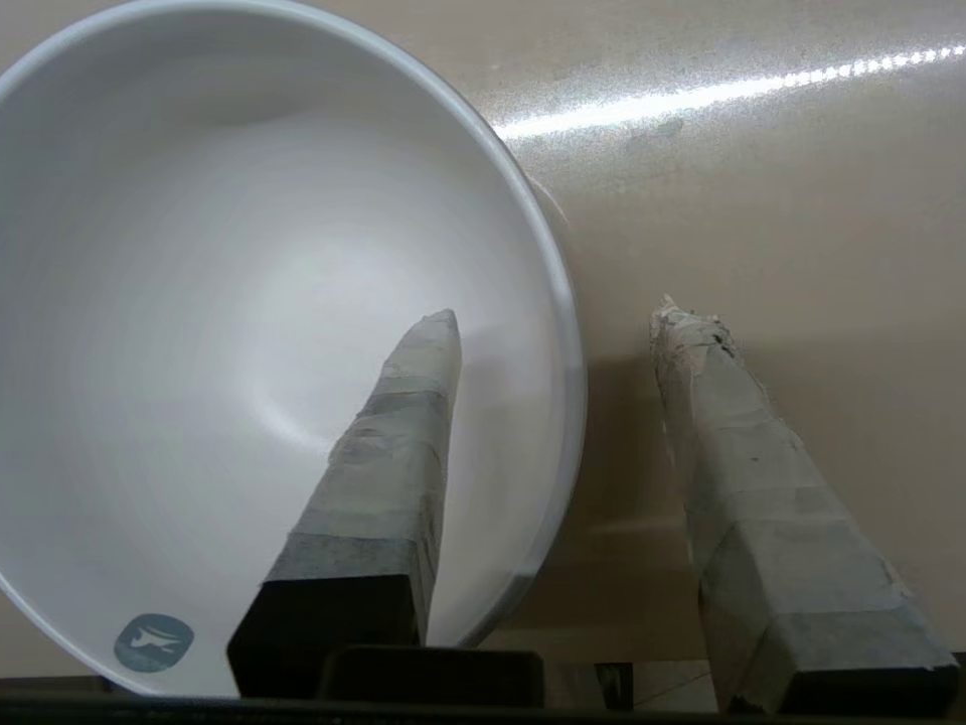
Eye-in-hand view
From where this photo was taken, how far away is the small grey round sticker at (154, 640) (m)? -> I'd say 0.118 metres.
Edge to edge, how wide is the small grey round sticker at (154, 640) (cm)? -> 1.1 centimetres
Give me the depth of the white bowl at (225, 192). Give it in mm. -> Maybe 129 millimetres.
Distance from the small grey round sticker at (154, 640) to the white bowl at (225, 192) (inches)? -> They're about 3.4 inches apart.
